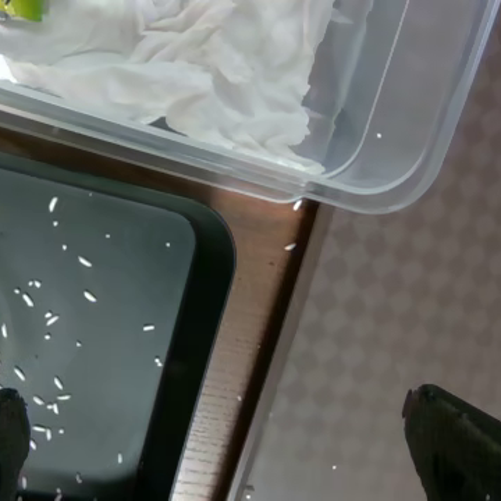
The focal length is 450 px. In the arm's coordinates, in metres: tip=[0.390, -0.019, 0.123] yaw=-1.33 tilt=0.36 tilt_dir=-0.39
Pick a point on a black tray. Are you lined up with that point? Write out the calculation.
Black tray: at (125, 320)
Going straight down, the gripper lands at: (153, 277)
Error right in the image ~ -0.014 m
Error up in the image ~ -0.022 m
Image right, in the arm's axes = (cos(yaw), sin(yaw)) = (cos(-1.33), sin(-1.33)) = (0.238, -0.971)
Image up, in the arm's axes = (-sin(yaw), cos(yaw)) = (0.971, 0.238)
Move = error right * image right + error up * image up = -0.014 * (0.238, -0.971) + (-0.022) * (0.971, 0.238) = (-0.025, 0.008) m
Target = tip + move = (0.390, -0.019) + (-0.025, 0.008) = (0.365, -0.011) m
Distance to move = sqrt((-0.025)**2 + 0.008**2) = 0.026 m
Lined up (within 0.02 m)? 0.026 >= 0.02, so no
